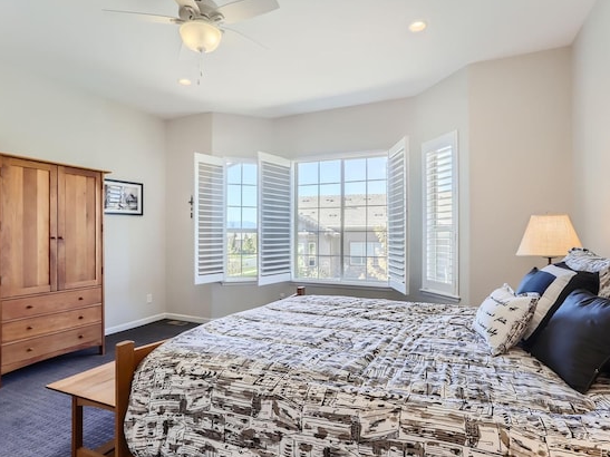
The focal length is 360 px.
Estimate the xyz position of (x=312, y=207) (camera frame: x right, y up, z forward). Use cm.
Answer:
(11, 28, 490)

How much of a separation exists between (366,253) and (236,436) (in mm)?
3398

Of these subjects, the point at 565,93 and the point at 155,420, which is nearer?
the point at 155,420

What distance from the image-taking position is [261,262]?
4.52 metres

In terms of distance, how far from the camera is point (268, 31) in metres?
2.84

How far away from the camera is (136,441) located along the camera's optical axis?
5.14 ft

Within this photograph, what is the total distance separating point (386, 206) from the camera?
445 centimetres

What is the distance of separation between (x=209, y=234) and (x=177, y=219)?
739 millimetres

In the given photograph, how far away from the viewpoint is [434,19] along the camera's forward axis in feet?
8.69

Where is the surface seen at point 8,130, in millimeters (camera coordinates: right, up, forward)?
(-2849, 940, 3525)

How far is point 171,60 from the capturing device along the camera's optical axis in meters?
3.36

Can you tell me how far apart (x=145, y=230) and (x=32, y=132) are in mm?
1666

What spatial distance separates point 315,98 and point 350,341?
3.30 m

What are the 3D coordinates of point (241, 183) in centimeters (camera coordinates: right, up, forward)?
(-85, 61, 487)

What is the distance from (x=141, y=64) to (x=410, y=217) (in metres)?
3.24

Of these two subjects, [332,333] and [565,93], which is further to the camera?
[565,93]

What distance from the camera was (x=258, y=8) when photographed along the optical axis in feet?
7.08

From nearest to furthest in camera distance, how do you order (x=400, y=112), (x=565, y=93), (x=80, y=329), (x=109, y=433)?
(x=109, y=433), (x=565, y=93), (x=80, y=329), (x=400, y=112)

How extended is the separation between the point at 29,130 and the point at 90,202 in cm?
92

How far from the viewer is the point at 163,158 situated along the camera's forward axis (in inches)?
203

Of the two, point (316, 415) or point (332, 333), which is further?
point (332, 333)

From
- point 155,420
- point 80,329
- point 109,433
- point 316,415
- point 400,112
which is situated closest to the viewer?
point 316,415

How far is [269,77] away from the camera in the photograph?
370 centimetres
